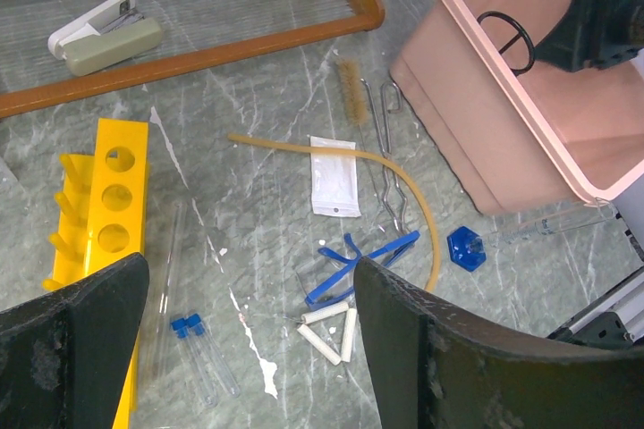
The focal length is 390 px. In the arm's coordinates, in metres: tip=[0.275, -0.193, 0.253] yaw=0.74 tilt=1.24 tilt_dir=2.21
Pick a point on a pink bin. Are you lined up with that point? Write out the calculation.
Pink bin: at (538, 133)
Where the gripper would land, going straight down: (185, 315)
Offset right in the image ~ 0.315 m
Offset up in the image ~ 0.174 m
Image right, in the arm's axes = (cos(yaw), sin(yaw)) = (cos(0.74), sin(0.74)) = (0.738, 0.674)
Image up, in the arm's axes = (-sin(yaw), cos(yaw)) = (-0.674, 0.738)
Move = offset right * image right + offset up * image up = 0.315 * (0.738, 0.674) + 0.174 * (-0.674, 0.738) = (0.115, 0.341) m
New position = tip + move = (0.275, -0.193) + (0.115, 0.341) = (0.390, 0.148) m
Distance to move = sqrt(0.115**2 + 0.341**2) = 0.360 m
Lined up (within 0.02 m)? 0.360 >= 0.02, so no
